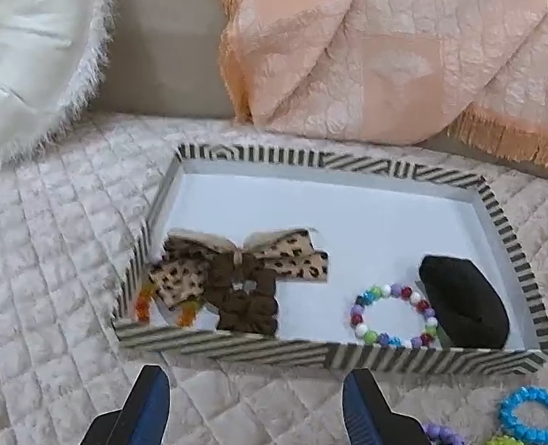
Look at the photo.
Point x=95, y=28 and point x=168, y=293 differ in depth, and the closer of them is point x=168, y=293.
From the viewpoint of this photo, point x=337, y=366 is 28 centimeters away.
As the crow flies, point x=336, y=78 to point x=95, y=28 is 30 centimeters.
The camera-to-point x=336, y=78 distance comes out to 51 centimeters.
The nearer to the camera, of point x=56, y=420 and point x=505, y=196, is point x=56, y=420.
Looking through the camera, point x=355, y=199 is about 43 centimeters away.
